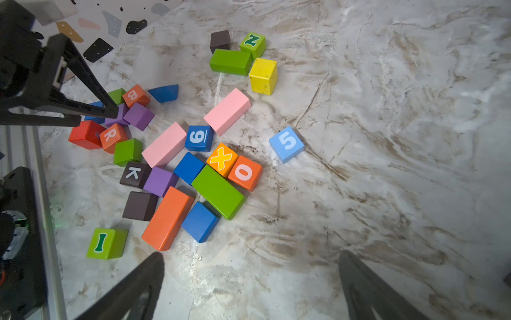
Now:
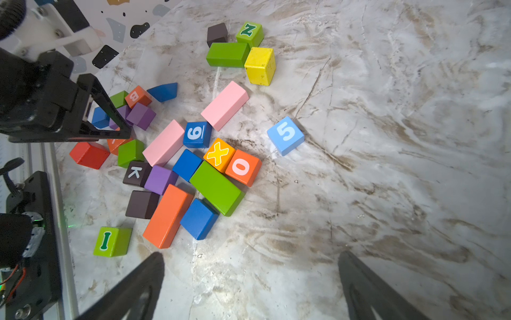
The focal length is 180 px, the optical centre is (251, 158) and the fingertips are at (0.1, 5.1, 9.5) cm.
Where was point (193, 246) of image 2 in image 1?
[193, 248]
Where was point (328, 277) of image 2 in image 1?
[324, 279]
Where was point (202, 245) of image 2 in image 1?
[203, 248]
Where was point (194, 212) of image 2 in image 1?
[196, 215]
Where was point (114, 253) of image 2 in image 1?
[110, 255]
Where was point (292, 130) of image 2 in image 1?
[294, 140]
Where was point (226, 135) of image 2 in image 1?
[228, 140]
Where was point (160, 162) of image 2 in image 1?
[160, 163]
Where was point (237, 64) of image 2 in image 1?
[240, 72]
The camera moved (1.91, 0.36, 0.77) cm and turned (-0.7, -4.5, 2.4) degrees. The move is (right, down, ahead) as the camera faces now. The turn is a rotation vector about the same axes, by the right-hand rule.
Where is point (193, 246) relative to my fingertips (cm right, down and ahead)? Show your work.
Match in image 1: (193, 248)
Lens distortion: small
Corrected for the turn = (193, 248) rotated by (0.7, 4.5, -2.4) degrees = (212, 245)
Disparity in x = 212 - 193 = 19 px
Pixels from centre = 212 - 251 = -39 px
Depth = (focal length * move right - pixels from centre * move ahead) / disparity = (180 * 1.91 - (-39) * 0.77) / 19 = (343.8 - (-30.03)) / 19 = 373.83 / 19 = 19.7 cm
Right of the camera: about -6.4 cm
Down from the camera: about 8.9 cm
Offset = (right, down, depth) - fingertips = (-6.4, 8.9, 19.7) - (0.1, 5.1, 9.5) = (-6.5, 3.8, 10.2) cm
If I closed now, would that point be between the fingertips? no
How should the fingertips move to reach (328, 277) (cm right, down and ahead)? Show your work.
Match in image 1: (324, 279)
Lens distortion: small
Corrected for the turn = (324, 279) rotated by (0.7, 4.5, -2.4) degrees = (346, 277)
Disparity in x = 346 - 328 = 18 px
Pixels from centre = 346 - 251 = 95 px
Depth = (focal length * move right - pixels from centre * move ahead) / disparity = (180 * 1.91 - 95 * 0.77) / 18 = (343.8 - 73.15) / 18 = 270.65 / 18 = 15.0 cm
Right of the camera: about 6.5 cm
Down from the camera: about 9.2 cm
Offset = (right, down, depth) - fingertips = (6.5, 9.2, 15.0) - (0.1, 5.1, 9.5) = (6.4, 4.1, 5.5) cm
If I closed now, would that point be between the fingertips? no
